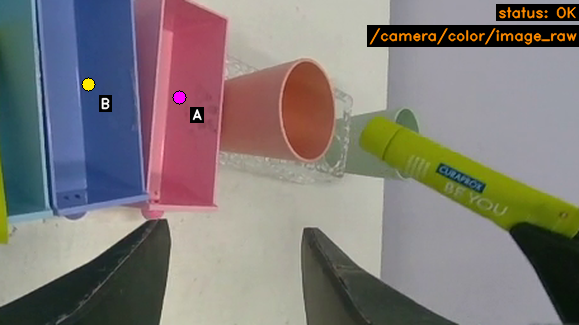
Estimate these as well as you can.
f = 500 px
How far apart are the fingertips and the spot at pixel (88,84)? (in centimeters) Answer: Something like 28.5 centimeters.
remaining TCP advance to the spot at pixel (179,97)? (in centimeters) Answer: Approx. 26.4 centimeters.
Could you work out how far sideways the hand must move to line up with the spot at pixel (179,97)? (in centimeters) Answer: It comes to 6.3 centimeters to the left.
